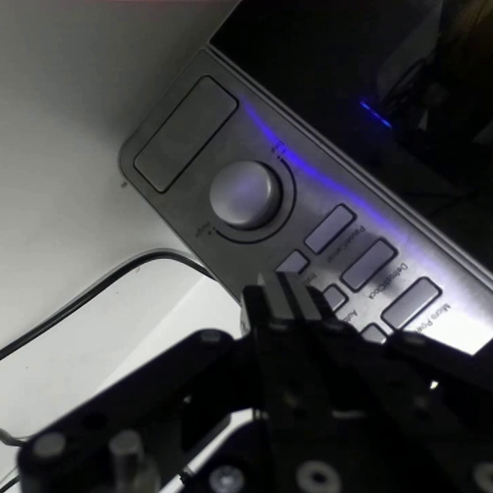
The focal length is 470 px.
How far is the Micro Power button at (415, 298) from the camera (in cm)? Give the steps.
Real span ~ 2.3 cm
Edge pixels: (387, 323), (433, 283)
Span in pixels = sqrt((433 - 387)**2 + (323 - 283)**2) = 61 px
Depth = focal length * real span / span in pixels = 470 * 2.3 / 61 = 17.7 cm
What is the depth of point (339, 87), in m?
0.206
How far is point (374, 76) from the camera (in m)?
0.200
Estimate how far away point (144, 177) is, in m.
0.246
